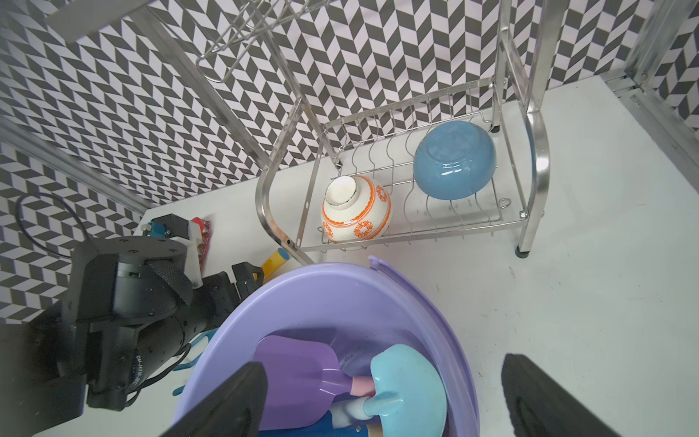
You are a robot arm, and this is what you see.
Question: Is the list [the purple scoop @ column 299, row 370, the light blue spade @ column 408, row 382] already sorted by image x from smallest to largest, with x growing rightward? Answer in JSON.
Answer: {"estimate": "yes"}

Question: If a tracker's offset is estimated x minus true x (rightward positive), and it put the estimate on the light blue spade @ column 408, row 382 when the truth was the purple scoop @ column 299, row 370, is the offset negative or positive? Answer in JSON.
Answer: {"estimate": "positive"}

